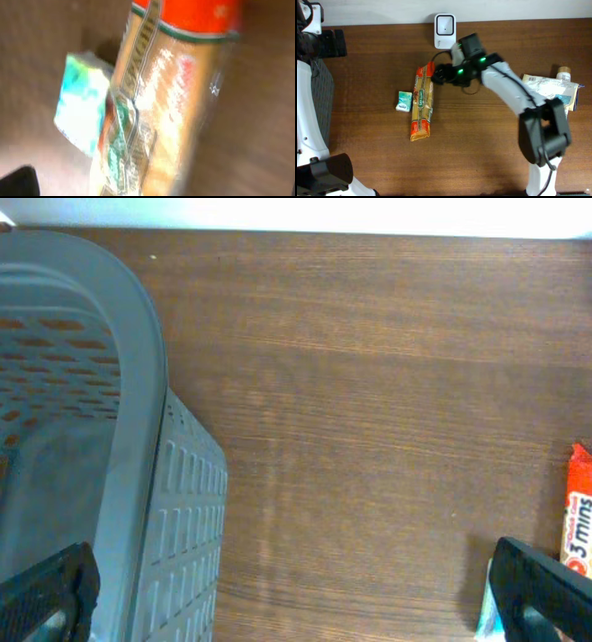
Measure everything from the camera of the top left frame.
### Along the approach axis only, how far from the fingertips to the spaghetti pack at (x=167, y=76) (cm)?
7.5 cm

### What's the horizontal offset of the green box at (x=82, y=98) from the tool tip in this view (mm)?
Left: 70 mm

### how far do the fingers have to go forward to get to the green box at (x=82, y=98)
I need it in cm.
14.2 cm

